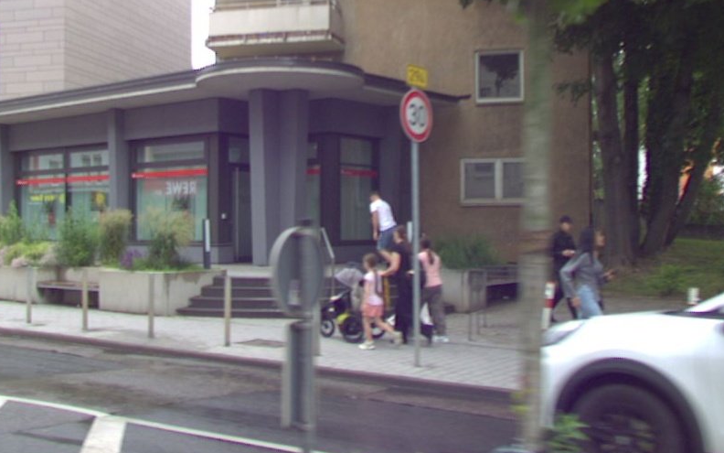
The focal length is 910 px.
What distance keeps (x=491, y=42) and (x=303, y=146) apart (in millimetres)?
6500

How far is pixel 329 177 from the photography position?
71.2 ft

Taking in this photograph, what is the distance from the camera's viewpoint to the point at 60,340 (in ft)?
43.1

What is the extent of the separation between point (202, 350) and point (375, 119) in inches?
462

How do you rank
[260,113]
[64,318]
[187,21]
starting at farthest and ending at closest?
[187,21]
[260,113]
[64,318]

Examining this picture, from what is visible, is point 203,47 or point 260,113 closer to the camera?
point 260,113

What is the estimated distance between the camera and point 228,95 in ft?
67.3

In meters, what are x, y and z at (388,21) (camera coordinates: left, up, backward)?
(-0.69, 5.27, -24.20)

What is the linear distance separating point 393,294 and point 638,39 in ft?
32.9

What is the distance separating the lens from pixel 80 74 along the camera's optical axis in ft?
105

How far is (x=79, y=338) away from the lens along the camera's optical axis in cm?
1317

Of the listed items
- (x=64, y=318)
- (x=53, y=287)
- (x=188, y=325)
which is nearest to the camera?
(x=188, y=325)

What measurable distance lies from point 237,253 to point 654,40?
35.9 feet

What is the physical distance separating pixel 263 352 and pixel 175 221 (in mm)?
5842

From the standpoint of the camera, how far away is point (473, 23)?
23.8 metres

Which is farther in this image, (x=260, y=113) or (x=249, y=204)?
(x=249, y=204)

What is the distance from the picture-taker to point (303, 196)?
20158 millimetres

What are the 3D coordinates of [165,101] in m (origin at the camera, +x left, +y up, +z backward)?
(4.67, 2.89, -21.26)

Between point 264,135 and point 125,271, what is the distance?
4.71 metres

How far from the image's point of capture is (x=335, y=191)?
21.7 meters

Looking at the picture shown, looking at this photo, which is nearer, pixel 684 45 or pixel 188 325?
pixel 188 325

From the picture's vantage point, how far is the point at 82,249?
18.6 metres

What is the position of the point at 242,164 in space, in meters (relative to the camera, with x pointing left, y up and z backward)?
(2.91, 1.46, -21.92)
